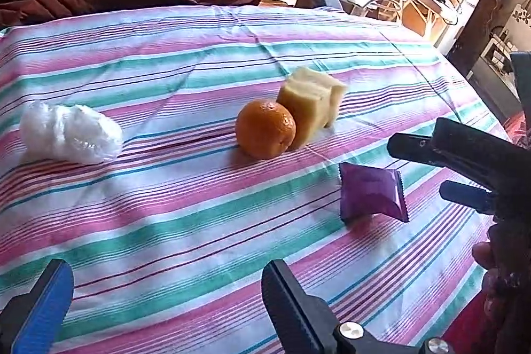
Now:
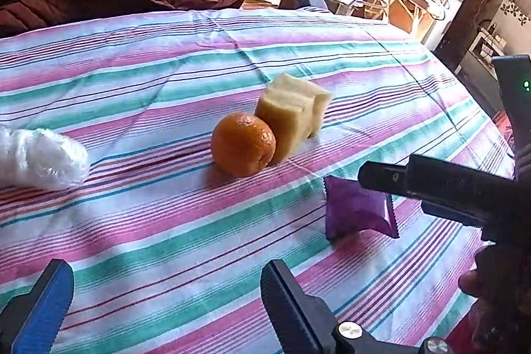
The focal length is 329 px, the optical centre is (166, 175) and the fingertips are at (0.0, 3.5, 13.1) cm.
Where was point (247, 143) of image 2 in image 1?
[270, 127]
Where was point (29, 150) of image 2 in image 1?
[66, 125]
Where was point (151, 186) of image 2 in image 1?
[180, 164]
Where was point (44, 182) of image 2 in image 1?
[80, 155]
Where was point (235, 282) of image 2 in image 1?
[257, 254]
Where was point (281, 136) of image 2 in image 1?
[300, 123]
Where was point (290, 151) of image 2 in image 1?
[308, 138]
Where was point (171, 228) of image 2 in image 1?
[199, 203]
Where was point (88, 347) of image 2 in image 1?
[118, 312]
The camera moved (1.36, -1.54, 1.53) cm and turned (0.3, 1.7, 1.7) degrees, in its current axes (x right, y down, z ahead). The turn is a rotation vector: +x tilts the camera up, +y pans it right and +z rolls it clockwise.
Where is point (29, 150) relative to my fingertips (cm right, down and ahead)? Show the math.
Match in image 1: (66, 125)
Lens distortion: too large to triangulate
Estimated depth ≈ 20.2 cm
Right of the camera ≈ -9.0 cm
Down from the camera ≈ -1.6 cm
Offset = (right, down, depth) - fingertips = (-9.0, -1.6, 20.2) - (0.0, 3.5, 13.1) = (-9.0, -5.1, 7.1) cm
Between the fingers? no
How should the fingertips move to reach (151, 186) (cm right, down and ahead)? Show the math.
Match in image 1: (180, 164)
Lens distortion: small
Corrected for the turn = (180, 164) rotated by (-0.3, -1.7, -1.7) degrees = (170, 165)
Shift in y = 165 - 186 = -21 px
Pixels from centre = 165 - 175 = -10 px
Depth = (focal length × move down - pixels from centre × move ahead) / shift = (329 × (-1.54) - (-10) × 1.53) / (-21) = (-506.66 - (-15.3)) / (-21) = -491.36 / (-21) = 23.4 cm
Right of the camera = (x - centre x) × depth / focal length = (151 - 166) × 23.4 / 329 = -1.1 cm
Down from the camera = (y - centre y) × depth / focal length = (186 - 175) × 23.4 / 329 = 0.8 cm
Offset = (right, down, depth) - fingertips = (-1.1, 0.8, 23.4) - (0.0, 3.5, 13.1) = (-1.1, -2.7, 10.3) cm
Between the fingers? no
